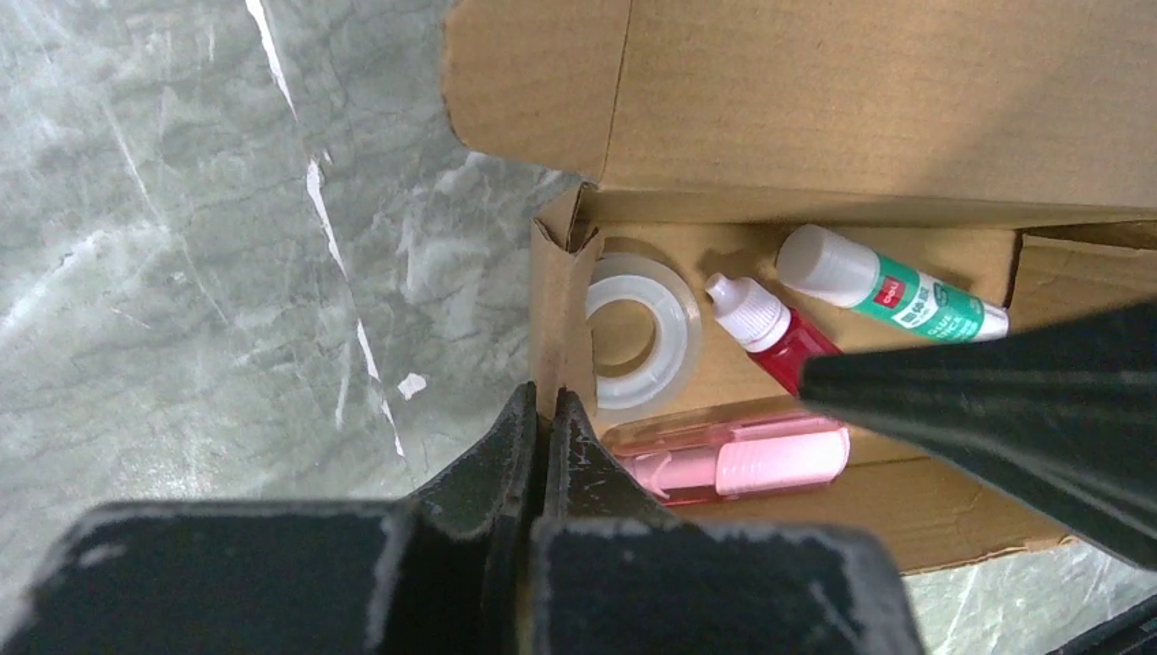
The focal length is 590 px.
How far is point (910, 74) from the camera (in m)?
0.114
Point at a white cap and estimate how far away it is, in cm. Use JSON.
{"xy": [753, 314], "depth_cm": 16.3}
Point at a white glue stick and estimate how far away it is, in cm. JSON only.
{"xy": [832, 269], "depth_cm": 16.1}
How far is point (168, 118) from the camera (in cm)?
13.0
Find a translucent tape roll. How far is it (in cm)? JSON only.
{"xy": [632, 279], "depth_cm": 16.6}
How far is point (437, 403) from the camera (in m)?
0.168
